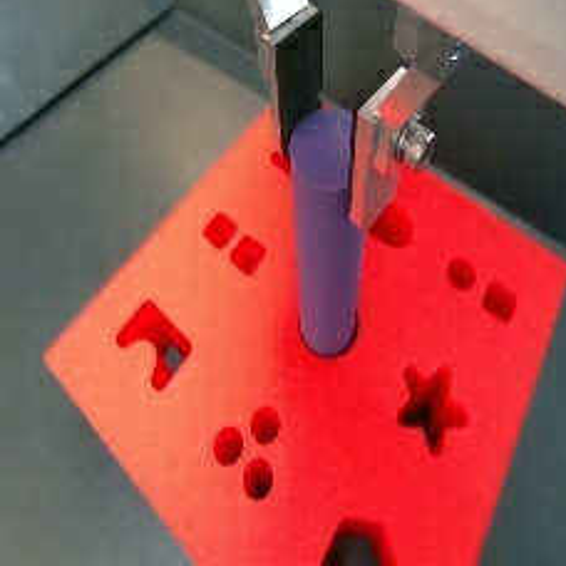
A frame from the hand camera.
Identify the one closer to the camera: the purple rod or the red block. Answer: The purple rod
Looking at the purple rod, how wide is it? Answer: 27 mm
